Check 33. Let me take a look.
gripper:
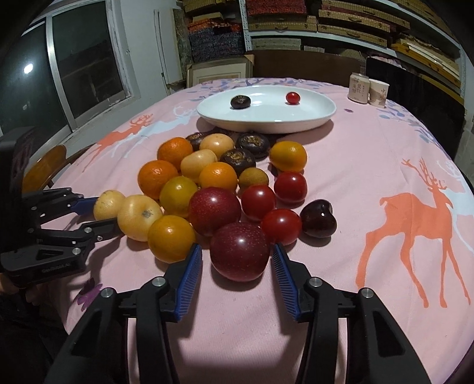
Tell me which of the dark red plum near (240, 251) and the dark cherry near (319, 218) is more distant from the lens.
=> dark cherry
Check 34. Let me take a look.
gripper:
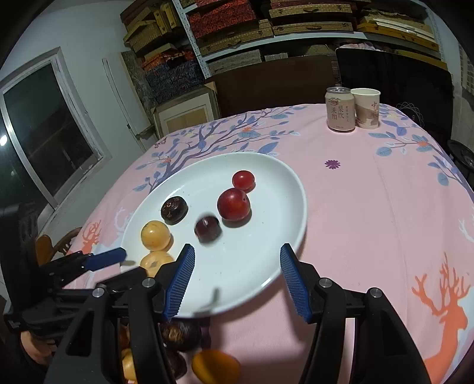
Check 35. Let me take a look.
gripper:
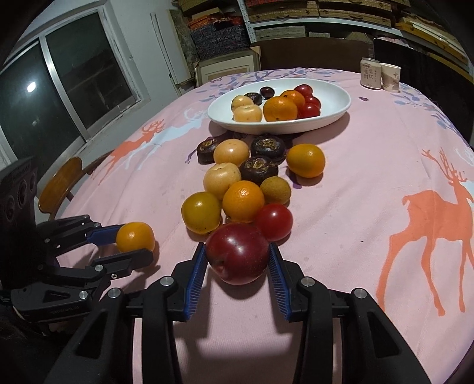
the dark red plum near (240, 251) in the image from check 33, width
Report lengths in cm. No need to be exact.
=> 4
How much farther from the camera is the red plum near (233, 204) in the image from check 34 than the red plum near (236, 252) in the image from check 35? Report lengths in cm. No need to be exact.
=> 10
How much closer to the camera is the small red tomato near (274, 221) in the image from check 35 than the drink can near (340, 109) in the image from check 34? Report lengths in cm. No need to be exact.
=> 16
